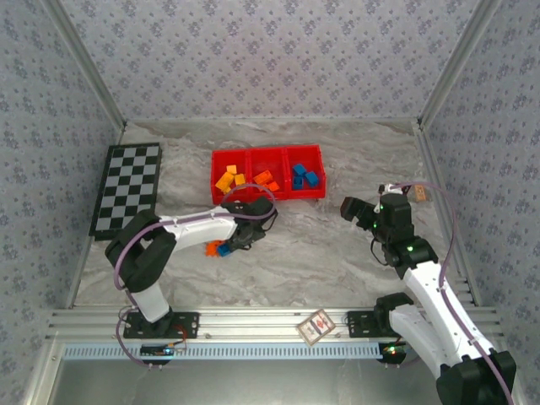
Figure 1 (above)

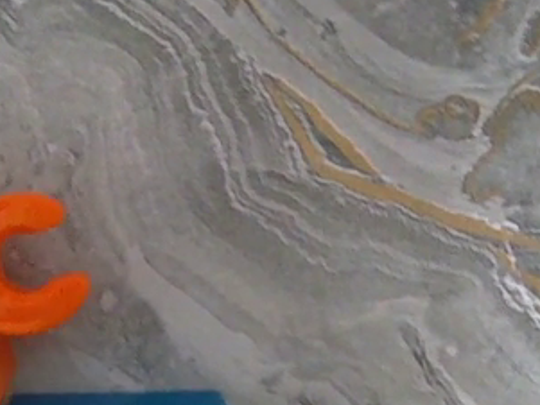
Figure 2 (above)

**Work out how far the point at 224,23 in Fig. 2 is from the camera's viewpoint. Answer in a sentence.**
The distance from the camera to the point at 224,23 in Fig. 2 is 101 millimetres.

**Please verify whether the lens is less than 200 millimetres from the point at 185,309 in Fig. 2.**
Yes

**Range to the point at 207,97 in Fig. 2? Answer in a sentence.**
Looking through the camera, the point at 207,97 in Fig. 2 is about 101 millimetres away.

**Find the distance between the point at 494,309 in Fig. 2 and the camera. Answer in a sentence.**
From the lens, the point at 494,309 in Fig. 2 is about 113 millimetres away.

